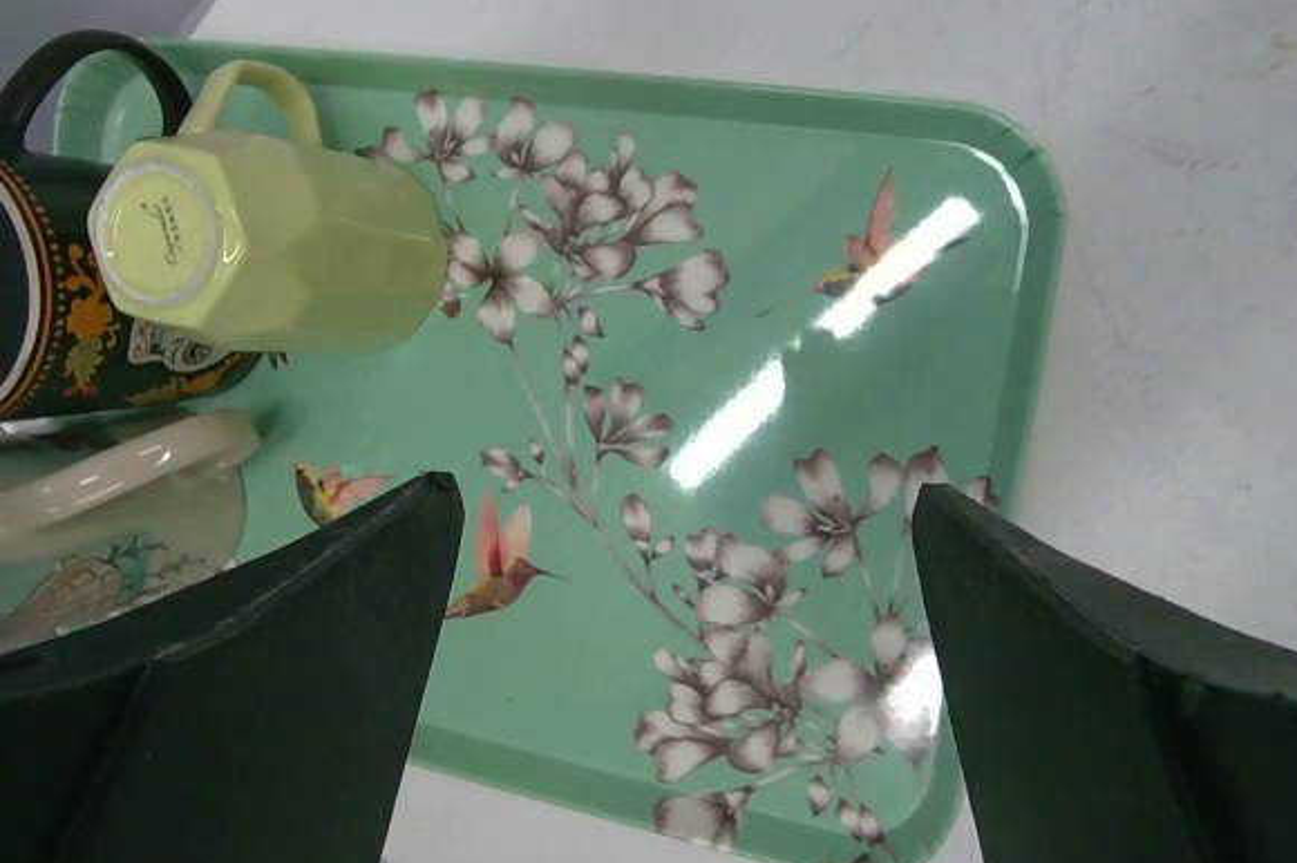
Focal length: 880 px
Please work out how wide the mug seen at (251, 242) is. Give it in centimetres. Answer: 11.7 cm
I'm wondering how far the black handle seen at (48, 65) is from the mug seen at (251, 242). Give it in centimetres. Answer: 13.1 cm
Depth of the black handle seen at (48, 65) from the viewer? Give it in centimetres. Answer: 32.5 cm
